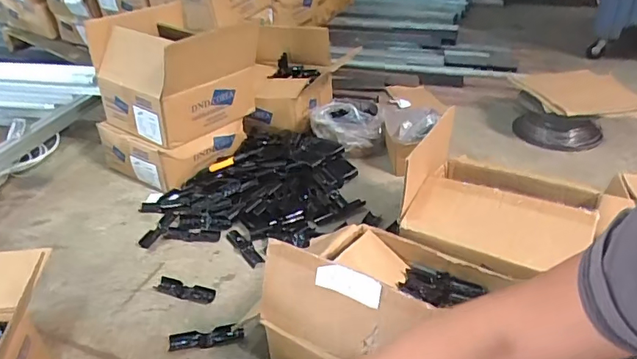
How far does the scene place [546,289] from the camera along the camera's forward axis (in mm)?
397

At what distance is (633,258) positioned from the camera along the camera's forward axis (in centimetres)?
32.0

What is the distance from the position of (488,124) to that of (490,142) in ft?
0.382

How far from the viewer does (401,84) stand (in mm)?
1837

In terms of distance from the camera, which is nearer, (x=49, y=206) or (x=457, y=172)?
(x=457, y=172)

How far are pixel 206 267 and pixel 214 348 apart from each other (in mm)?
205

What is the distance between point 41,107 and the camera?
152.3 cm

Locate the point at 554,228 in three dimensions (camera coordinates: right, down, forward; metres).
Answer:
(0.394, 0.081, 0.820)

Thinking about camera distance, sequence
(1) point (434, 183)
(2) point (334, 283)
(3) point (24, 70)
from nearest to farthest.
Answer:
(2) point (334, 283) → (1) point (434, 183) → (3) point (24, 70)

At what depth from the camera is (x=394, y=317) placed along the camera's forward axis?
1.983ft

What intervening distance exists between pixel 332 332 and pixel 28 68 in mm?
1306

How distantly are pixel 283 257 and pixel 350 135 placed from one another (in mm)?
708

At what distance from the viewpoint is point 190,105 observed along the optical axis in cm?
119.6

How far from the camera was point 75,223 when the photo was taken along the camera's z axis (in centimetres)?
116.3

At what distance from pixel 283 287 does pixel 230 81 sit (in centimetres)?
72.7

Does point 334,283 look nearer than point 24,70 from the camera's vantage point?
Yes

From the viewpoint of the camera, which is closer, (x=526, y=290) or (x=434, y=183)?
(x=526, y=290)

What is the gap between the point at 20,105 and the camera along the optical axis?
1.523m

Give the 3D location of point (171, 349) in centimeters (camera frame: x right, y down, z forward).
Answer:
(-25.7, 29.6, 85.7)

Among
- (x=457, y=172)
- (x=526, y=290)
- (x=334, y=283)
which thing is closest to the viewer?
(x=526, y=290)

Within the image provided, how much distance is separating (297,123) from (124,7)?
0.745 metres

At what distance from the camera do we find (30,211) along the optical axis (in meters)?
1.193

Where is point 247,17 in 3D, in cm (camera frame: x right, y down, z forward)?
(-24.2, -55.1, 166.9)
